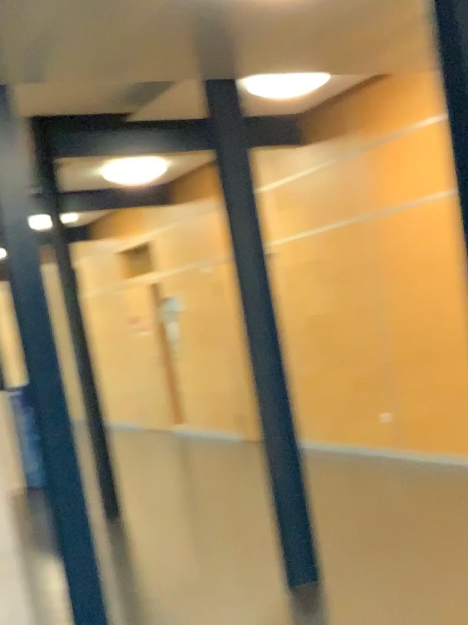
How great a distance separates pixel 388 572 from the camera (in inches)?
190

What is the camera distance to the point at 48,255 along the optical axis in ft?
14.5

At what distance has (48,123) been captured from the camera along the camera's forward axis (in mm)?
4731

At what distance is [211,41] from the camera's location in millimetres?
4065

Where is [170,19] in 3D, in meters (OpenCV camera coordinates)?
(-0.23, -1.07, 3.71)

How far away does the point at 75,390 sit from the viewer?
442cm

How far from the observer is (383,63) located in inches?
191

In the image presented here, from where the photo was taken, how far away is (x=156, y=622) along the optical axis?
15.3 ft

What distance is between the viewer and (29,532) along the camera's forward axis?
455 cm

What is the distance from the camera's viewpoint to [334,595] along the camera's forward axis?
466 cm
